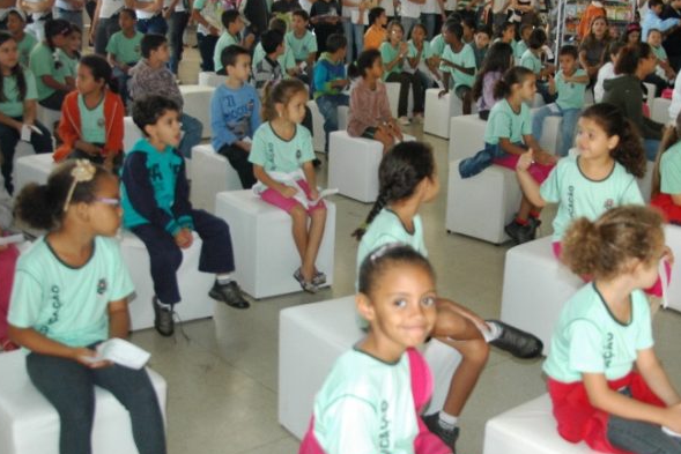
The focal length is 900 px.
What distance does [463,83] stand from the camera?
30.7 ft

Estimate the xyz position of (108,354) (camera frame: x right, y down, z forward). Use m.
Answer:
(-0.71, 0.39, 2.81)

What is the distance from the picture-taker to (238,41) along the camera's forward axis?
891 cm

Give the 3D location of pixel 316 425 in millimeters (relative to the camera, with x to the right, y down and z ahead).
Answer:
(-57, 474, 2154)

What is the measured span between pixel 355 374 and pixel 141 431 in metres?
1.01

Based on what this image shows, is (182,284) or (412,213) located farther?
(182,284)

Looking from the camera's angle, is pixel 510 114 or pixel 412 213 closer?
pixel 412 213

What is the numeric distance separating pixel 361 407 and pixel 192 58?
13808 millimetres

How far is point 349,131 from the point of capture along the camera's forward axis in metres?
7.07

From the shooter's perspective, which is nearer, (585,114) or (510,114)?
(585,114)

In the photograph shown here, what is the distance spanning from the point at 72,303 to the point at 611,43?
727 cm

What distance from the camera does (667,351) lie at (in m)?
4.47

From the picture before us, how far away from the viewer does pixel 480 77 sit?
7739 millimetres

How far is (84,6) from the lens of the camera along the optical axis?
39.0 feet

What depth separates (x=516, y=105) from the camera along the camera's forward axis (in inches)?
234

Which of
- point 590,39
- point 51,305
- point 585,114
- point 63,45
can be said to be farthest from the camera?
point 590,39

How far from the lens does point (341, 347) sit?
10.7 ft

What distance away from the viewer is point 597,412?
264 cm

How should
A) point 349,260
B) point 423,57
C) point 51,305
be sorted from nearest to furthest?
point 51,305
point 349,260
point 423,57

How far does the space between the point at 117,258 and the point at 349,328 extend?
2.95 ft

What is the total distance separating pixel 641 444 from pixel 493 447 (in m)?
0.46

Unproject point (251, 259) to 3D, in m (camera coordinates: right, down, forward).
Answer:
(-0.48, 0.18, 4.95)

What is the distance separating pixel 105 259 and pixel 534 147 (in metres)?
3.62
